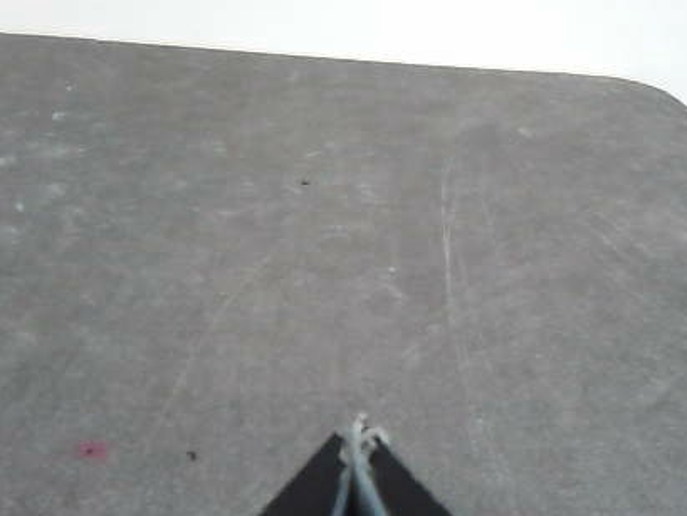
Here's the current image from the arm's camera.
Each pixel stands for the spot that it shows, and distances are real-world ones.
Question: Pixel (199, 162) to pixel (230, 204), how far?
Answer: Somewhere around 6.6 centimetres.

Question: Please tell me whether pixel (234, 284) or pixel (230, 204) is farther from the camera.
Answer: I'd go with pixel (230, 204).

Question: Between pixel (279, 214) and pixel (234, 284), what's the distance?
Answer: ~8.6 centimetres

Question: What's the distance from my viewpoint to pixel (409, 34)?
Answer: 74.1 centimetres or so.

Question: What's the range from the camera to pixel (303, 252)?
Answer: Pixel (303, 252) sits about 43.0 centimetres away.

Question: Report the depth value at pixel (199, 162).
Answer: Roughly 52.2 centimetres.

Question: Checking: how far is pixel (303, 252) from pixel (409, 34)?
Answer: It comes to 38.6 centimetres.

